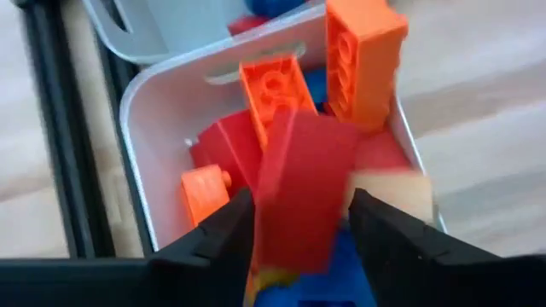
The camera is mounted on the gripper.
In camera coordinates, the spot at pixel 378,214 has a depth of 0.081 m.
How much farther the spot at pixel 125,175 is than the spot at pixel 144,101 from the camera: 0.060 m.
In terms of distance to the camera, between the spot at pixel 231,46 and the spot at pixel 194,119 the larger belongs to the spot at pixel 194,119.
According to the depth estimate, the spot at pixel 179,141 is 0.166 m from the camera.
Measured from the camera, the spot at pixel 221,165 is 0.152 m away.
